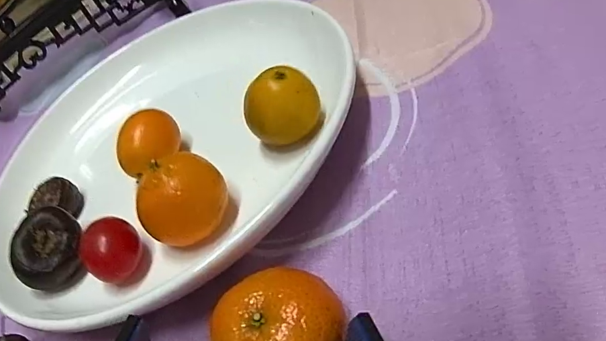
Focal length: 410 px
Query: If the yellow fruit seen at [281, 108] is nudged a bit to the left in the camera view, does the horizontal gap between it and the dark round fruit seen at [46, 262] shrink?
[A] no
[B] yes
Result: [B]
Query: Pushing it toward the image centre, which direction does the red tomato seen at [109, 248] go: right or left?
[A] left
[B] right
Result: [B]
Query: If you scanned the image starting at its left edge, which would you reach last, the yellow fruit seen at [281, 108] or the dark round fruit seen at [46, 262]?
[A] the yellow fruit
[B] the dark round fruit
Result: [A]
